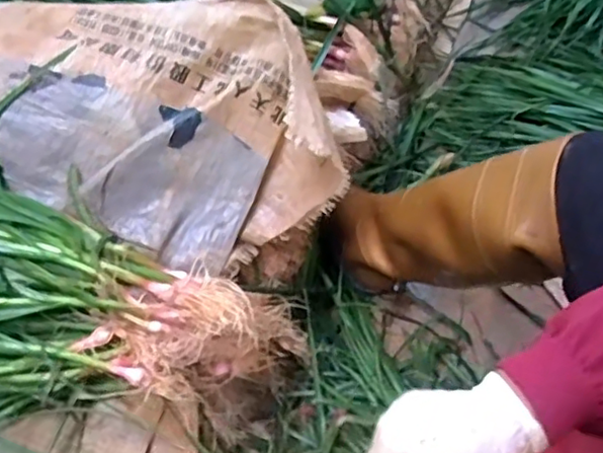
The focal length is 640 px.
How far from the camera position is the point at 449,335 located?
845 millimetres

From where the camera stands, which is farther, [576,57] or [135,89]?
[576,57]

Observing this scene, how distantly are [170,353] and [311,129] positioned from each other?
0.806 feet

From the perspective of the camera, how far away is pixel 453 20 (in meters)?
1.27

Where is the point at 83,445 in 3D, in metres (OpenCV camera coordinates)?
(-0.186, 0.189, 0.588)

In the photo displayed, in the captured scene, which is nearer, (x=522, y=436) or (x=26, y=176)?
(x=522, y=436)

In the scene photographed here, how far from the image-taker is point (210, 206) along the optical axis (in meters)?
0.69

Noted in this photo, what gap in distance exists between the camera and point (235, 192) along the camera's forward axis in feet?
2.26

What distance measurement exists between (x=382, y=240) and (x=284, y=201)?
0.452 ft

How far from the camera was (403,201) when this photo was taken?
0.73m

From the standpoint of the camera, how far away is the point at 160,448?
0.60 meters

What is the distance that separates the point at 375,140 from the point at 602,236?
55.0 cm

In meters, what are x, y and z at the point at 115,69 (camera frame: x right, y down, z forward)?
(-0.187, -0.161, 0.671)

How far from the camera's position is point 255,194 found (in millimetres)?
695

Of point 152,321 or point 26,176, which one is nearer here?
point 152,321

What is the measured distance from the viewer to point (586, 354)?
15.14 inches

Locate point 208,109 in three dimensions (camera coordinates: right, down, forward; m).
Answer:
(-0.093, -0.120, 0.663)

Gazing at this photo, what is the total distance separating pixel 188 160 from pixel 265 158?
0.260ft

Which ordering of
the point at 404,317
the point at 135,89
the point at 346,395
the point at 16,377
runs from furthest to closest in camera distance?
the point at 404,317
the point at 346,395
the point at 135,89
the point at 16,377

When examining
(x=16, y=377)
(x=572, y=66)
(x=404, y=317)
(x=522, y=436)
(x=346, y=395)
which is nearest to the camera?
(x=522, y=436)

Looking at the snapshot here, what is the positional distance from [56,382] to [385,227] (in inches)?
14.95

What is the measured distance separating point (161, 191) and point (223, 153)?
0.242 ft

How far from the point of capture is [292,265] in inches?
30.30
